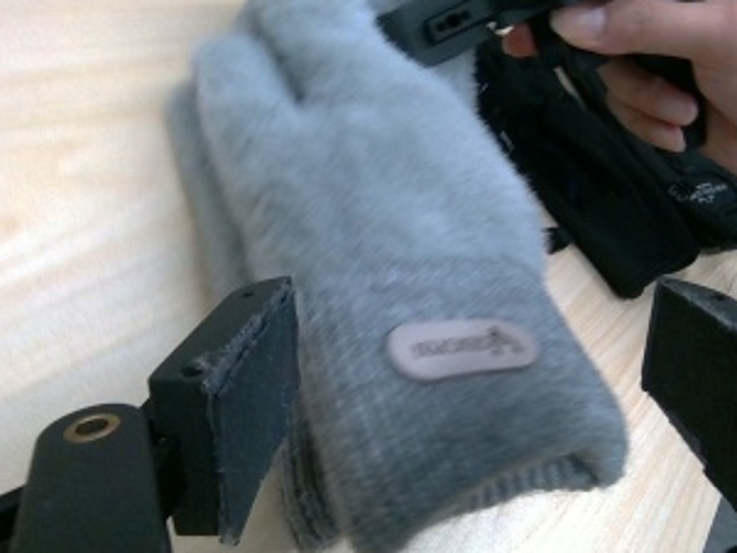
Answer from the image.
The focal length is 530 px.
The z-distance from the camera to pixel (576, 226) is 0.257 m.
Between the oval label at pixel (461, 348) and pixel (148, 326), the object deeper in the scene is pixel (148, 326).
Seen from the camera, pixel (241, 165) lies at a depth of 0.172 m.
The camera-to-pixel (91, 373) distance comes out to 0.151 m.
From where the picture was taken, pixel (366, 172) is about 0.161 m away.
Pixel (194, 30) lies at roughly 0.236 m from the camera.
